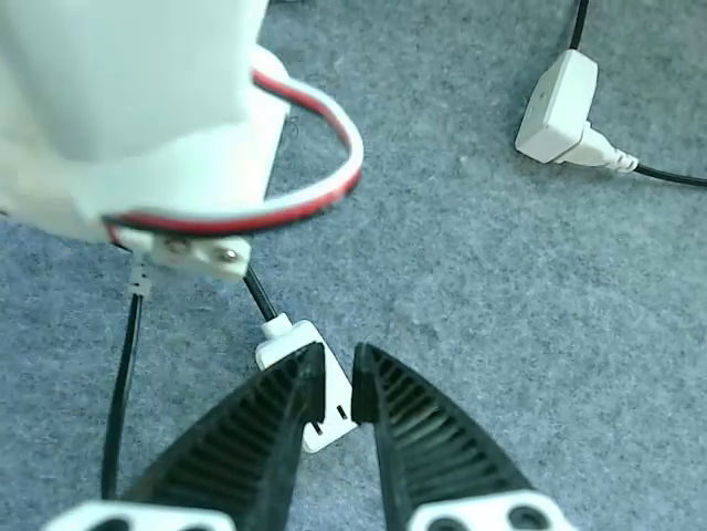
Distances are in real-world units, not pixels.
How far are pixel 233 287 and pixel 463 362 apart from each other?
0.364ft

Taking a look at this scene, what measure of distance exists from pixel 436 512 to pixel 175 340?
169 mm

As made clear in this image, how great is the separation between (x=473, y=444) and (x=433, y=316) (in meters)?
0.143

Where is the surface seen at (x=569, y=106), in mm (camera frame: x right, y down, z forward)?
(94, -73, 231)

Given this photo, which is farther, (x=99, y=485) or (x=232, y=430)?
(x=99, y=485)

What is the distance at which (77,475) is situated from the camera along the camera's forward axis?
0.663 feet

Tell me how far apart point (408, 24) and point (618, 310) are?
18.0 centimetres

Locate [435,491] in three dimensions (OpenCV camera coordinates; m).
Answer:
(0.011, 0.036, 0.081)

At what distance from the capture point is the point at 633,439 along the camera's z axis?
239 mm

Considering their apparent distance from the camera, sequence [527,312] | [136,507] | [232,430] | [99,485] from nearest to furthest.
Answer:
[136,507]
[232,430]
[99,485]
[527,312]

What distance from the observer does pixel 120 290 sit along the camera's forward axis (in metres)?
0.216

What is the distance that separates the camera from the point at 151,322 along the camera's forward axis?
0.216m

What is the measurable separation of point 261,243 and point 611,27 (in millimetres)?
227

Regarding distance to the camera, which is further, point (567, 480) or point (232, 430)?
point (567, 480)

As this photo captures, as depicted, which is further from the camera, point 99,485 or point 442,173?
point 442,173

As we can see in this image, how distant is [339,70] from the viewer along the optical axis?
0.248m

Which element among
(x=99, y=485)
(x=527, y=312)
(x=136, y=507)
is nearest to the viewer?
(x=136, y=507)

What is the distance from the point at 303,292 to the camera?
0.745ft

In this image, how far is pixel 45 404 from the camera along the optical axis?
0.204m

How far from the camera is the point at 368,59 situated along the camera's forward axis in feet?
0.825

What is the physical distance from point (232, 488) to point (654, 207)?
0.850 ft

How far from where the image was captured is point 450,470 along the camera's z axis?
85 millimetres

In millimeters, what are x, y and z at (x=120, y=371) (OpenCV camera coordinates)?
(-102, 44, 208)
